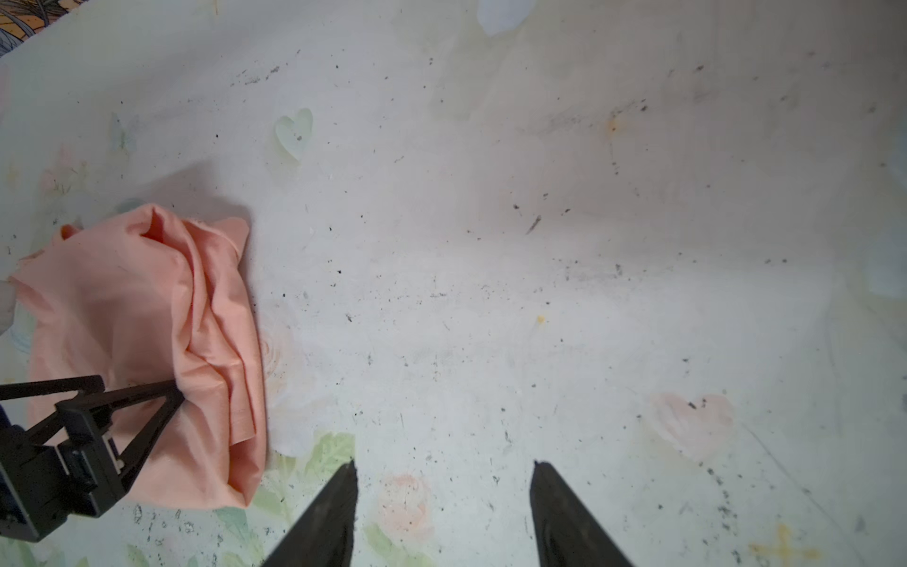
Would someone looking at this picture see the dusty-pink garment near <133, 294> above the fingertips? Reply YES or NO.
YES
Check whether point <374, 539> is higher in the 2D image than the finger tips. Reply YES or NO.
NO
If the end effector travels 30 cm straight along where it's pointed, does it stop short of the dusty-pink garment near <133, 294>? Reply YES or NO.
NO
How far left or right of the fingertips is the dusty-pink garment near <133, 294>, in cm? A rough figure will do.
left 26
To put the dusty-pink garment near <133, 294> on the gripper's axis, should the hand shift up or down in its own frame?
down
